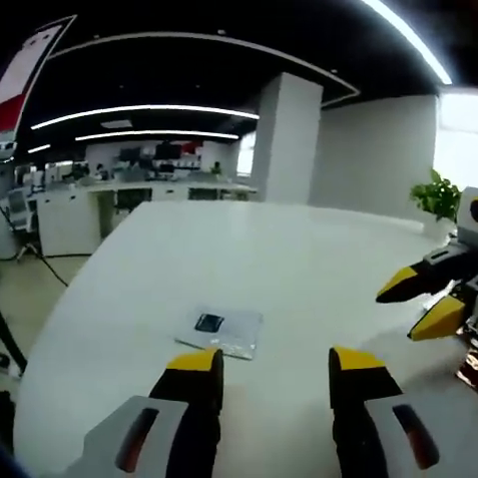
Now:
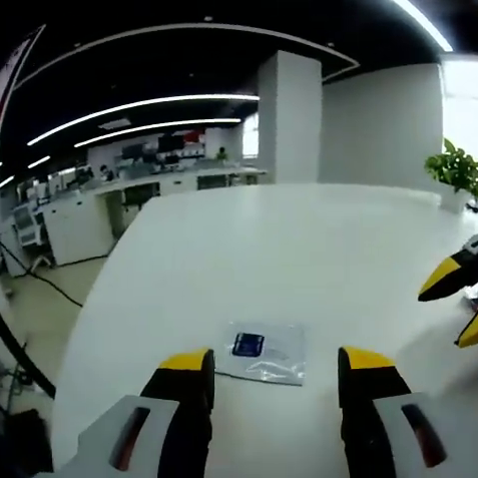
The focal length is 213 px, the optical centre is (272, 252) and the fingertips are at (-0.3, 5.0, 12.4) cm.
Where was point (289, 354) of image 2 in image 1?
[243, 333]
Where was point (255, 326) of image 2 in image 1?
[218, 310]
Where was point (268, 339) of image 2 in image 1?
[226, 320]
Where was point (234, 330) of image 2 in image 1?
[200, 311]
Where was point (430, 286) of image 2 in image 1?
[387, 289]
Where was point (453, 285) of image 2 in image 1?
[411, 291]
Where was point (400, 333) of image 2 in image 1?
[362, 330]
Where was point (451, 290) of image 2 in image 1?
[409, 295]
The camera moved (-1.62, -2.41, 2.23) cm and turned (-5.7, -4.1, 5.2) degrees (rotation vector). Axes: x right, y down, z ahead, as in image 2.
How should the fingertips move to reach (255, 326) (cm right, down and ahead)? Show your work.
Match in image 1: (218, 310)
Lens distortion: small
Corrected for the turn = (218, 310) rotated by (5.7, 4.1, -5.2) degrees = (239, 291)
Parallax in y = 291 - 326 = -35 px
Pixels from centre = 291 - 252 = 39 px
Depth = (focal length × move down - pixels from centre × move ahead) / parallax = (213 × (-2.41) - 39 × 2.23) / (-35) = (-513.33 - 86.97) / (-35) = -600.3 / (-35) = 17.2 cm
Right of the camera ≈ -1.4 cm
Down from the camera ≈ 6.2 cm
From the fingertips = (right, down, depth) - fingertips = (-1.4, 6.2, 17.2) - (-0.3, 5.0, 12.4) = (-1.1, 1.2, 4.8) cm
Between the fingers? no
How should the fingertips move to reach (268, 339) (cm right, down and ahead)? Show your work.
Match in image 1: (226, 320)
Lens distortion: small
Corrected for the turn = (226, 320) rotated by (5.7, 4.1, -5.2) degrees = (248, 300)
Parallax in y = 300 - 339 = -39 px
Pixels from centre = 300 - 252 = 48 px
Depth = (focal length × move down - pixels from centre × move ahead) / parallax = (213 × (-2.41) - 48 × 2.23) / (-39) = (-513.33 - 107.04) / (-39) = -620.37 / (-39) = 15.9 cm
Right of the camera ≈ -0.4 cm
Down from the camera ≈ 6.8 cm
From the fingertips = (right, down, depth) - fingertips = (-0.4, 6.8, 15.9) - (-0.3, 5.0, 12.4) = (-0.1, 1.8, 3.5) cm
Between the fingers? no
